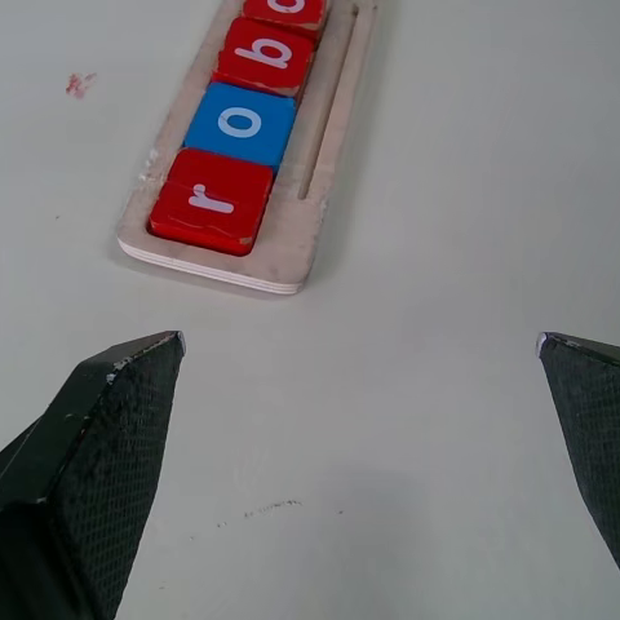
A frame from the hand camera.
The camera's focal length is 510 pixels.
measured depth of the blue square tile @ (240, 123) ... 0.17 meters
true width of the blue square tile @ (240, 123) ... 0.03 meters
